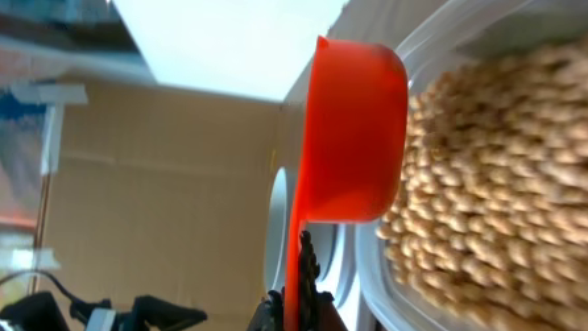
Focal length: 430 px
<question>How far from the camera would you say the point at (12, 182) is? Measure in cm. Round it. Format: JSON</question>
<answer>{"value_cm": 111}</answer>
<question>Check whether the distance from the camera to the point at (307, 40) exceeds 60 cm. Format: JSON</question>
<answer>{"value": true}</answer>
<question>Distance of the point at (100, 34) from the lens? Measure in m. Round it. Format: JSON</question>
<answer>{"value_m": 0.99}</answer>
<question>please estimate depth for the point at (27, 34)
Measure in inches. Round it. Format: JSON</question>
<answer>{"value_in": 41}</answer>
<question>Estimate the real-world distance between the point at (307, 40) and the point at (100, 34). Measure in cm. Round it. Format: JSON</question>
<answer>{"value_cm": 54}</answer>
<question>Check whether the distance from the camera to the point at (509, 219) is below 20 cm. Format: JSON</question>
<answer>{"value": true}</answer>
